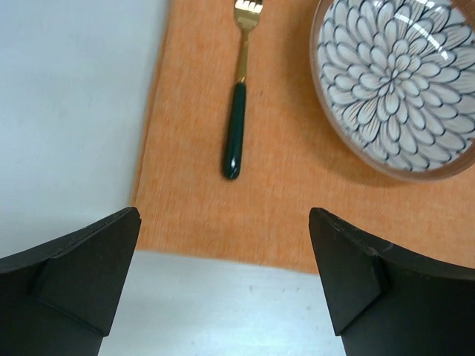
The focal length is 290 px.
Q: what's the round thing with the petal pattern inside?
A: it's a bowl with a white and grey flower design.
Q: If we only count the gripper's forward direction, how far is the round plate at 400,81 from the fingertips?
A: 0.171 meters in the pointing direction.
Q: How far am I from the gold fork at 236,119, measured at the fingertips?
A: About 0.108 meters straight-line.
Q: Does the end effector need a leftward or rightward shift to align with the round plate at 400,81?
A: Looks like right.
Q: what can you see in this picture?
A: there's a fork with a dark handle and a bowl with a petal pattern, plus the gripper's two black fingers.
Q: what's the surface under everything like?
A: a brown board or mat on white
